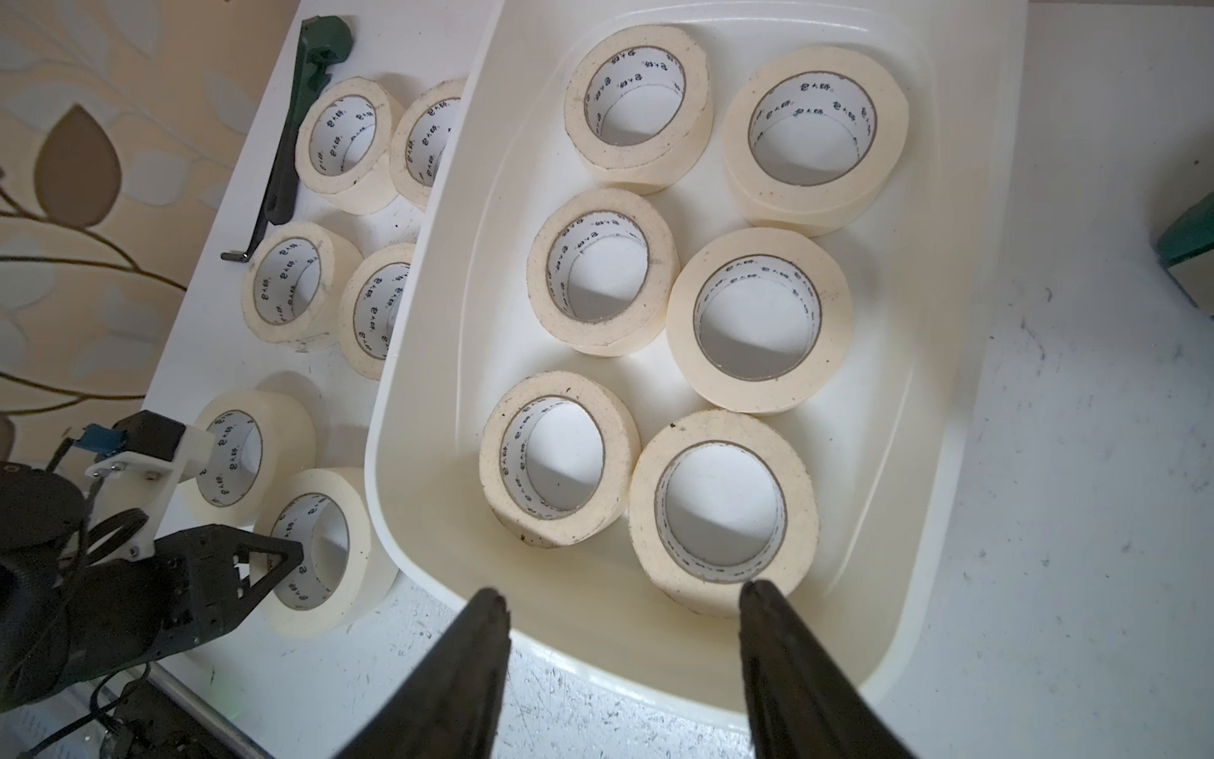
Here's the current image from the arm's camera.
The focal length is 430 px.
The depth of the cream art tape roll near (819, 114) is 12.8 in.
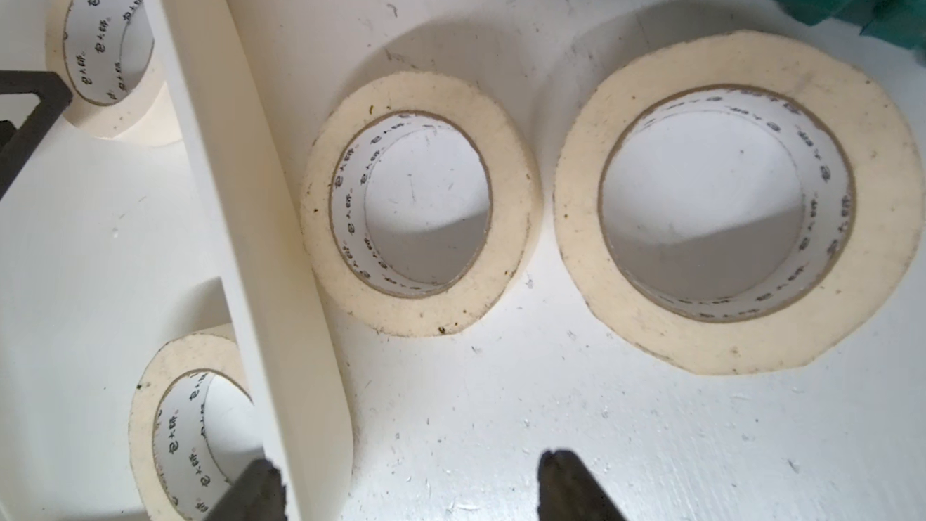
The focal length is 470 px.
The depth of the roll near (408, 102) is 8.5 in.
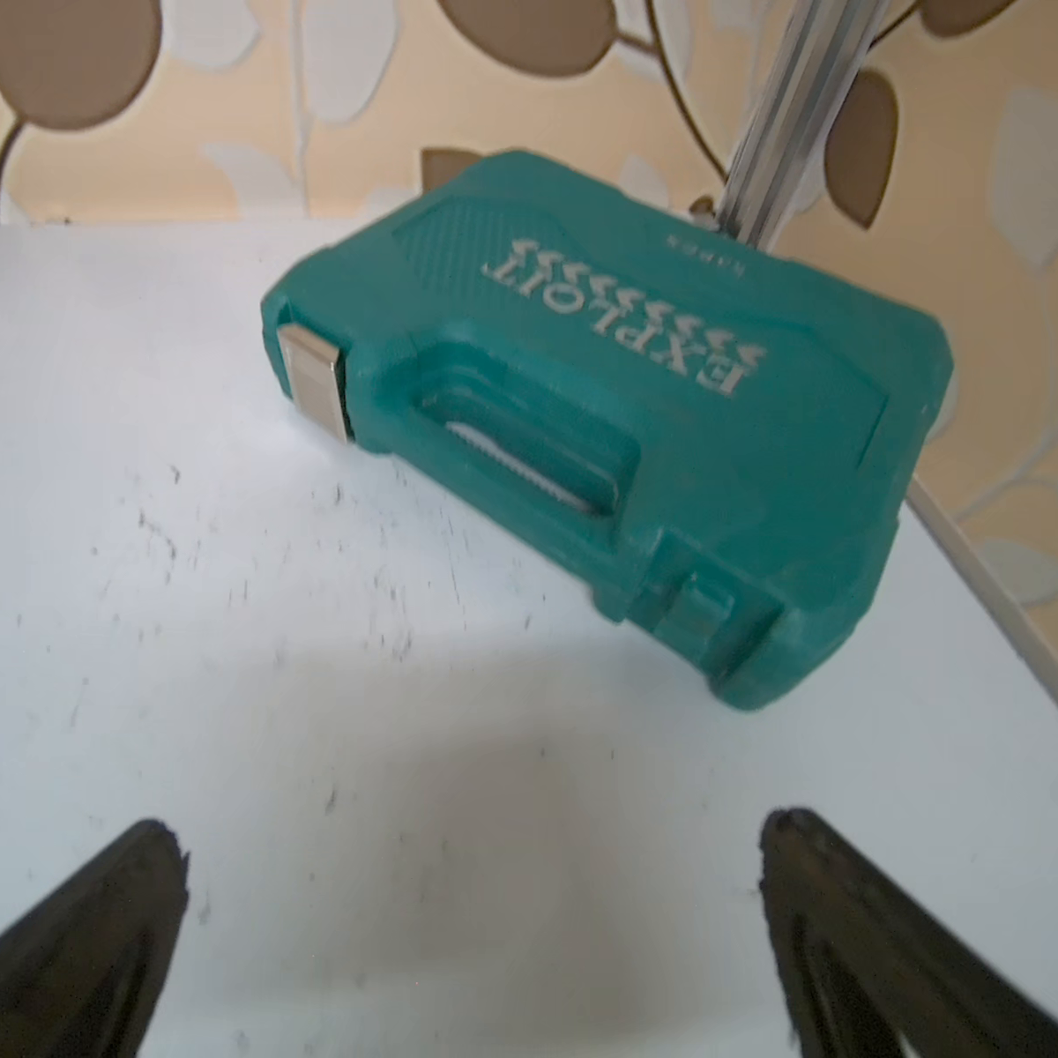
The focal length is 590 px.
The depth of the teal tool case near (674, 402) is 8.5 in.
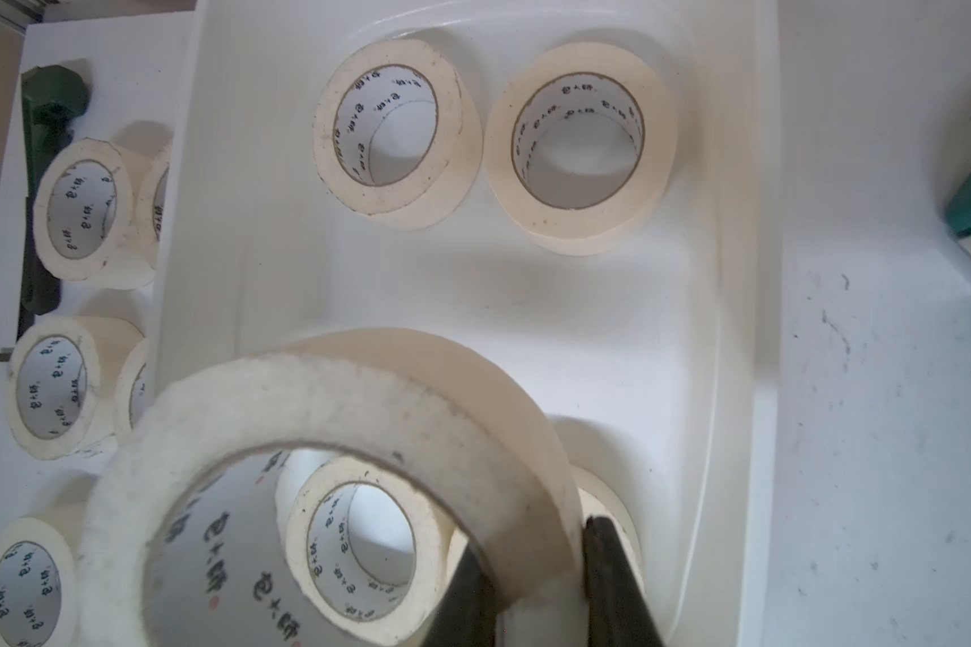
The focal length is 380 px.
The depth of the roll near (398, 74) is 10.7 in.
